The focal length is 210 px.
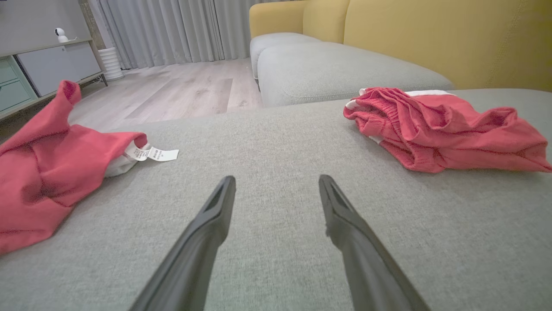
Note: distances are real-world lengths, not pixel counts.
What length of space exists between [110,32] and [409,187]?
164.18 inches

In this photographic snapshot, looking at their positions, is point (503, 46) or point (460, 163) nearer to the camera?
point (460, 163)

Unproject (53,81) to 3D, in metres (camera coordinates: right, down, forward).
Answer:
(-1.870, -0.699, 1.657)

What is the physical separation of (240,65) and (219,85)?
3.104 feet

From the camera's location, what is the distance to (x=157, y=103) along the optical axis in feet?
5.634

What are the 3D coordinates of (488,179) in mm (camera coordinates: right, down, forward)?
(204, 14, 195)

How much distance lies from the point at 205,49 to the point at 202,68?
66.6 cm

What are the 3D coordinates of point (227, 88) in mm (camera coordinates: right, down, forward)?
(-447, -696, 1913)

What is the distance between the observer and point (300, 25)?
2.443 meters

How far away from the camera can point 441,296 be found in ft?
0.420

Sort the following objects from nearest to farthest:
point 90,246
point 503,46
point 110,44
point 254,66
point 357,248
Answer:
point 357,248 < point 90,246 < point 503,46 < point 254,66 < point 110,44

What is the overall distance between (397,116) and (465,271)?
5.74 inches

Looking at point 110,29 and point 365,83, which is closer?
point 365,83

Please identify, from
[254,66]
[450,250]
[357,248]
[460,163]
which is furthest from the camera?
[254,66]

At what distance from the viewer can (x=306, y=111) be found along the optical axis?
36.0 cm

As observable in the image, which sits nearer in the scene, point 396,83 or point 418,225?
point 418,225

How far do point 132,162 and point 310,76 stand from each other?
1.862ft

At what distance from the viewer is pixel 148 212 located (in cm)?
19.4

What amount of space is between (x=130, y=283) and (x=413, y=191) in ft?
0.789

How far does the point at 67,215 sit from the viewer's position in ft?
0.656

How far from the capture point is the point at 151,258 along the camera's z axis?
0.518 ft

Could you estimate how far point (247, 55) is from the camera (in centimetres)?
334.5

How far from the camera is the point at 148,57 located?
3.199 m
